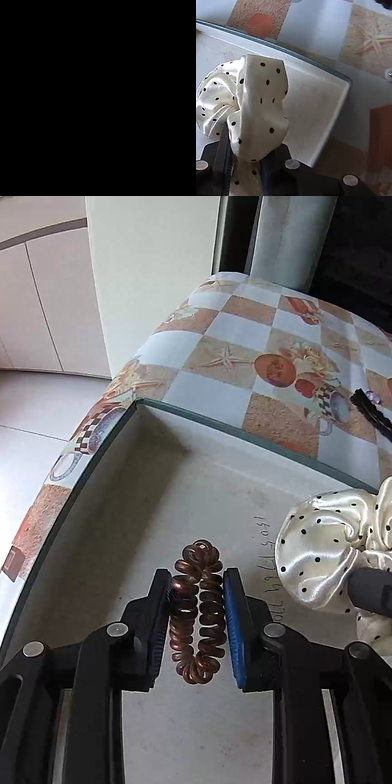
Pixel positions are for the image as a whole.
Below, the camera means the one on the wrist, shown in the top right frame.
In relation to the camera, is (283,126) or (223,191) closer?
(223,191)

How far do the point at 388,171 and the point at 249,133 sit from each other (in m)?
0.143

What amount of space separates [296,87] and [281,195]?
0.113 metres

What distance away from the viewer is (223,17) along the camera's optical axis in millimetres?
197

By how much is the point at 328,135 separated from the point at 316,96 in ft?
0.143

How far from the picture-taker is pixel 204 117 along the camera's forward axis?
0.115m

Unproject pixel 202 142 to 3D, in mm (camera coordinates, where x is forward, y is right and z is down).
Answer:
(181, -92, 48)

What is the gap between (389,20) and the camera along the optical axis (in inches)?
6.71

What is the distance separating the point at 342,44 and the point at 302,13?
0.170ft

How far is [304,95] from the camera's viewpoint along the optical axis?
0.173 metres

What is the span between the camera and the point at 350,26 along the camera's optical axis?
0.581ft

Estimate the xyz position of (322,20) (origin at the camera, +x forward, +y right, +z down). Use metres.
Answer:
(0.182, 0.031, -0.076)

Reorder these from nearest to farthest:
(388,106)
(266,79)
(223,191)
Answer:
(223,191) → (266,79) → (388,106)

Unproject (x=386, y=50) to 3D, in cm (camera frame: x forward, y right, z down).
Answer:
(16.9, 9.3, -4.2)

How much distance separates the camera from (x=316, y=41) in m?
0.181

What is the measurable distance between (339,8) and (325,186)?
0.166m

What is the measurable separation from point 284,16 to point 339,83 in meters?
0.091

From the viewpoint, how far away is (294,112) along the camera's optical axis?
0.568 feet

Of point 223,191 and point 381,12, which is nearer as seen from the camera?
point 223,191

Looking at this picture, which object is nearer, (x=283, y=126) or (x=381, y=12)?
(x=283, y=126)

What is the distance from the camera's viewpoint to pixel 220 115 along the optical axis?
0.108m

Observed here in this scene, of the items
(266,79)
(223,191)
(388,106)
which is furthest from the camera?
(388,106)

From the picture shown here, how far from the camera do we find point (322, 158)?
17.0 cm
